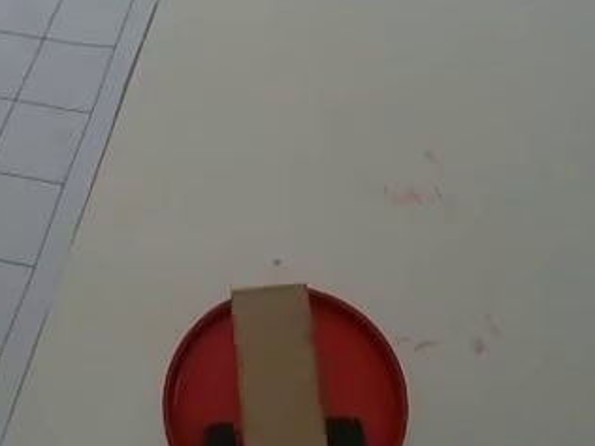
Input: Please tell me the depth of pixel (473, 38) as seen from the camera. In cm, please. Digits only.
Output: 24.8
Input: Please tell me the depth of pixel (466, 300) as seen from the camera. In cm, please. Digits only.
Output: 21.1
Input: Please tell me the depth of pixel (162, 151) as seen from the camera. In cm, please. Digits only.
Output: 22.3
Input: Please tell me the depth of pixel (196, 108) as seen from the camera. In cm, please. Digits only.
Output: 23.0
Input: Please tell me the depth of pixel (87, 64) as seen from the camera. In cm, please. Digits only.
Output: 23.3
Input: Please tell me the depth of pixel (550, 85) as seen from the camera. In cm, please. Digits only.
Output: 24.3
